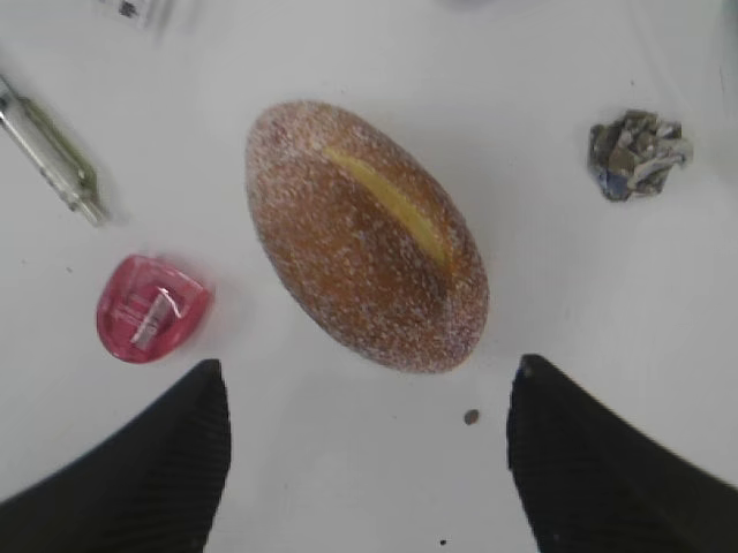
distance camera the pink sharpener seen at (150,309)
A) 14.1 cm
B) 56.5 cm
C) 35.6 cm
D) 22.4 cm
D
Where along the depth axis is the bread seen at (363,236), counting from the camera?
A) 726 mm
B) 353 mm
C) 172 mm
C
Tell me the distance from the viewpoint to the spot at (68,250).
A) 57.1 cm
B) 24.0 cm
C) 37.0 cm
B
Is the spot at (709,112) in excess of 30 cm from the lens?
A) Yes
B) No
B
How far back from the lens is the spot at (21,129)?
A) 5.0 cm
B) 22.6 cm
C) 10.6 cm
B
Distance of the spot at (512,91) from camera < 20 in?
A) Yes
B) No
A
